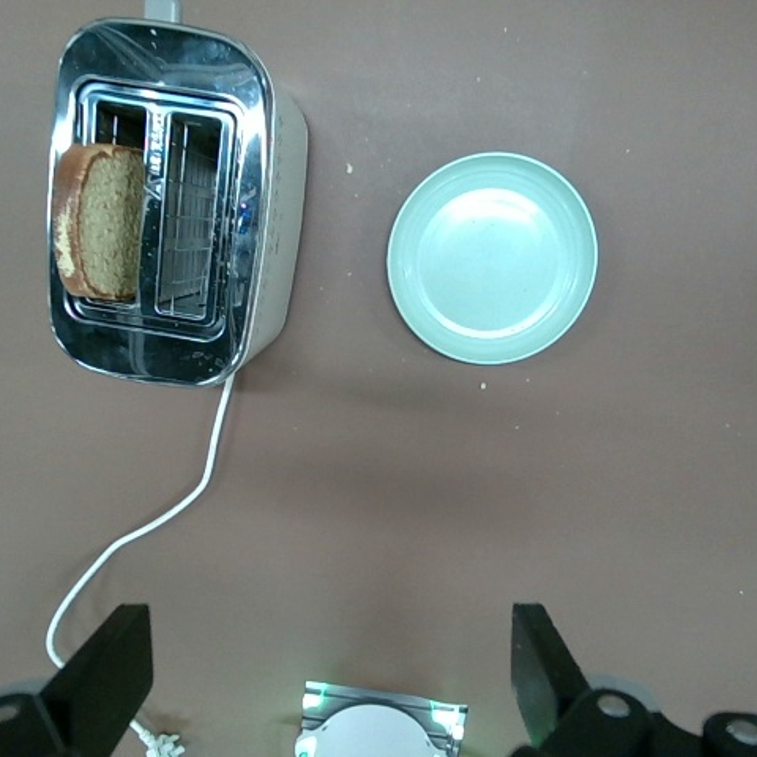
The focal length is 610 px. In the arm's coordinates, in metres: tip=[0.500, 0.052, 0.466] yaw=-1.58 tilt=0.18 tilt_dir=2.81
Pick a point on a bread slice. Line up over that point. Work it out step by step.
Bread slice: at (100, 180)
Going straight down, the gripper lands at: (389, 324)
Offset right in the picture: about -0.183 m
Offset up in the picture: about 0.132 m
Picture right, in the arm's axes = (cos(yaw), sin(yaw)) = (cos(-1.58), sin(-1.58)) = (-0.009, -1.000)
Picture up, in the arm's axes = (-sin(yaw), cos(yaw)) = (1.000, -0.009)
Move = offset right * picture right + offset up * picture up = -0.183 * (-0.009, -1.000) + 0.132 * (1.000, -0.009) = (0.134, 0.182) m
Goal = tip + move = (0.500, 0.052) + (0.134, 0.182) = (0.634, 0.234) m
Distance to move = sqrt(0.134^2 + 0.182^2) = 0.226 m
Lined up to begin with (within 0.02 m)? 0.226 >= 0.02, so no
